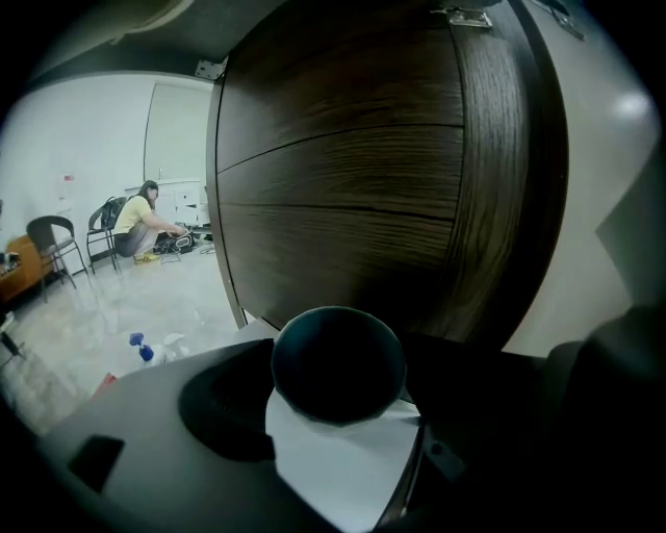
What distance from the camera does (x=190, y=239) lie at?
4.312ft

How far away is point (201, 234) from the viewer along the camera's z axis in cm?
142.4

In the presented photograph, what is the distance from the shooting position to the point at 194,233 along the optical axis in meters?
1.346

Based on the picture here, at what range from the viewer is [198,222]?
176.9 cm

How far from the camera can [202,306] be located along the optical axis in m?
0.623

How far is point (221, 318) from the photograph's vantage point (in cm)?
58.2

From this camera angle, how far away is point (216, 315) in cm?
58.7

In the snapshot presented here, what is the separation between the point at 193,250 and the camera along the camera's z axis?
1.241 m

